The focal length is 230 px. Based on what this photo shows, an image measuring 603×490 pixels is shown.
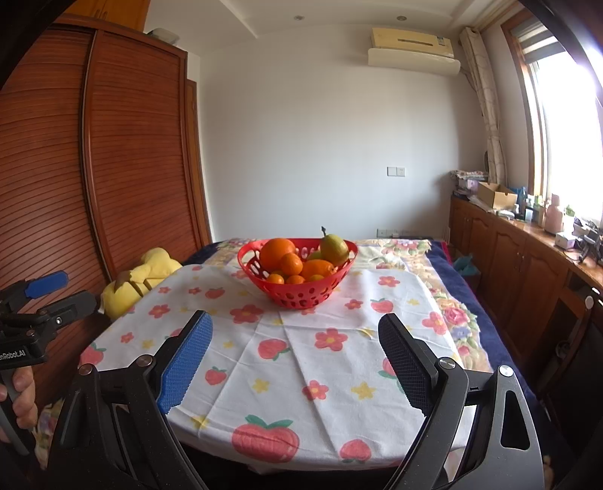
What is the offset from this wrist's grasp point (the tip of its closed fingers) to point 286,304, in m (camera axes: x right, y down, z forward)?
(-0.019, 0.069, 0.310)

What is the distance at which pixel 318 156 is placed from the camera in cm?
201.4

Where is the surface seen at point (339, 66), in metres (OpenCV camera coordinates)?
(0.407, -1.692, 1.617)

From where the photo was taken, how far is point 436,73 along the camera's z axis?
1.398 m

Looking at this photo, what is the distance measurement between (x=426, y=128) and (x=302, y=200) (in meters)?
1.411

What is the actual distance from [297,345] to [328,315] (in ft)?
0.322

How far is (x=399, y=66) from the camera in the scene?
1.451 metres

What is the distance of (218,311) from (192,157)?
1.219 m

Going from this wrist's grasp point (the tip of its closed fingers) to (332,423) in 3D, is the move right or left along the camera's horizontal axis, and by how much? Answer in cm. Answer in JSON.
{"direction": "right", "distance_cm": 4.4}

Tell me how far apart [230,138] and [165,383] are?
242.4cm

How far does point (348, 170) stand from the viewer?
6.588 feet

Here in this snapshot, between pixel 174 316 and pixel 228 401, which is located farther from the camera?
pixel 174 316

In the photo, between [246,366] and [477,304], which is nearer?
[246,366]

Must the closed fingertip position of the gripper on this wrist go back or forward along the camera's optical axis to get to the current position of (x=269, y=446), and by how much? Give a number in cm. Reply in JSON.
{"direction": "forward", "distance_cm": 6.5}

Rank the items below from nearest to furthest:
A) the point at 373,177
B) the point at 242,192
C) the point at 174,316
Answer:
the point at 174,316 → the point at 373,177 → the point at 242,192

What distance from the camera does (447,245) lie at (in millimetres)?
1762

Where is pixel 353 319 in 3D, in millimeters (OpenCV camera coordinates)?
(107, 128, 406)

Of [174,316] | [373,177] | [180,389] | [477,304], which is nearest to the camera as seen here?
[180,389]

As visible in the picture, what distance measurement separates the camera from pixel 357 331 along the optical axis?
376mm

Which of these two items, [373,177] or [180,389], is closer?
[180,389]

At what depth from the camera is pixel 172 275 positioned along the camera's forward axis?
2.006 ft

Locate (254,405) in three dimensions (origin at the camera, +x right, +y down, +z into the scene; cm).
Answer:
(-5.3, 20.3, 25.0)

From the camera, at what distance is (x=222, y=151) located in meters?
2.165

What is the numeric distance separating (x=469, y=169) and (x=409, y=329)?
7.251 ft

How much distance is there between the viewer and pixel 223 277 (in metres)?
0.594

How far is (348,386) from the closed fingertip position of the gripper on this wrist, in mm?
219

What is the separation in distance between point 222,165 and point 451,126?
233.3 centimetres
